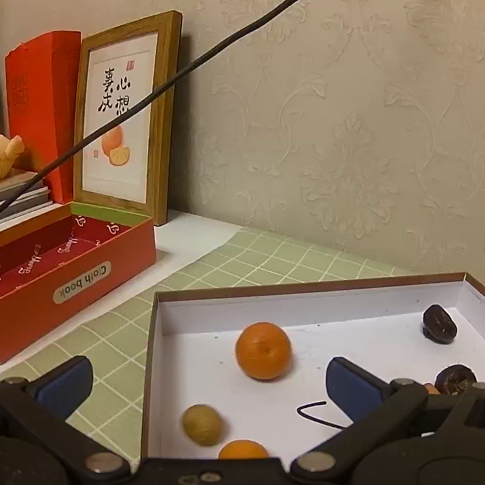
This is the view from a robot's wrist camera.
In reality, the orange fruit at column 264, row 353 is 4.2 cm wide.
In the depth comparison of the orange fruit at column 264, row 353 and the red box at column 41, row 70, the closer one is the orange fruit.
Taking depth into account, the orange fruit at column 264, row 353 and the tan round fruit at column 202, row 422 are 7.5 cm apart.
